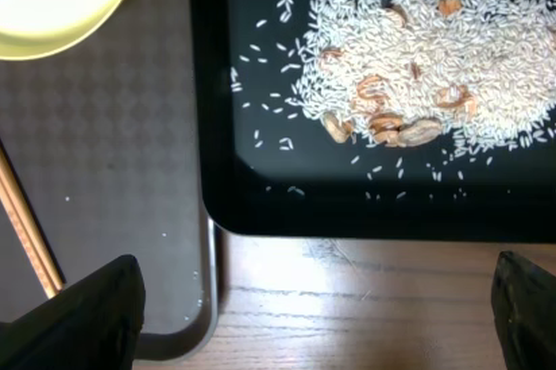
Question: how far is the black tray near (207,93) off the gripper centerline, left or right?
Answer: 0.061 metres left

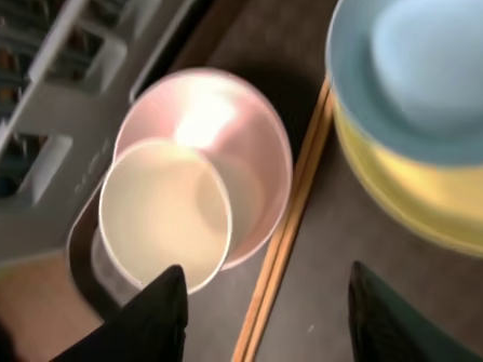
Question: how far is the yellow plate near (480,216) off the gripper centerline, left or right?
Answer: 0.127 metres right

